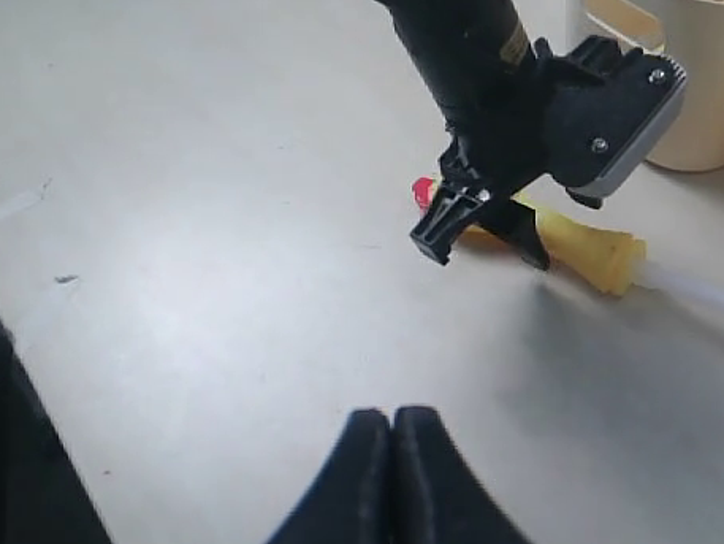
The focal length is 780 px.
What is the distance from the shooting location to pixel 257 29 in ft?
2.458

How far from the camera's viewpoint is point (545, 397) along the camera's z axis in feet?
1.488

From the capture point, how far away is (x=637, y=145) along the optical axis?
13.68 inches

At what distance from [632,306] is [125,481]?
0.321m

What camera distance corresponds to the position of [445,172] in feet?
1.400

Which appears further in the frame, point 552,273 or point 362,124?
point 362,124

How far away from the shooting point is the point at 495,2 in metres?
0.335

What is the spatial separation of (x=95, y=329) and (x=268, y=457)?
0.160 meters

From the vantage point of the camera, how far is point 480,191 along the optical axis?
16.03 inches

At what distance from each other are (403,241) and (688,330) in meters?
0.194

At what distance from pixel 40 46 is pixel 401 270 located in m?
0.466

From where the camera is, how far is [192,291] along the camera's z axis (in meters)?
0.539

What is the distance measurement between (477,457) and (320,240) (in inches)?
7.82

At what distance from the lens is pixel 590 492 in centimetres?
41.4

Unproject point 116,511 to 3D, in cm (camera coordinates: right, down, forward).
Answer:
(-13.4, 13.1, 43.9)

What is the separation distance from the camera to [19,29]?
0.793m

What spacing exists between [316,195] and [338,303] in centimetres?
10.7

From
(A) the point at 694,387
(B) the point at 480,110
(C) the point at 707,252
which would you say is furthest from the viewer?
(C) the point at 707,252

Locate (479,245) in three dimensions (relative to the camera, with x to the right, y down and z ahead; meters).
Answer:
(0.081, -0.019, 0.537)

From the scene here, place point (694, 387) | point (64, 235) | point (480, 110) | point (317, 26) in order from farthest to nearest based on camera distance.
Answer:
1. point (317, 26)
2. point (64, 235)
3. point (694, 387)
4. point (480, 110)

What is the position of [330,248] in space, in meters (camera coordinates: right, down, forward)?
(-0.022, -0.017, 0.551)

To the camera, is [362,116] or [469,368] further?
[362,116]
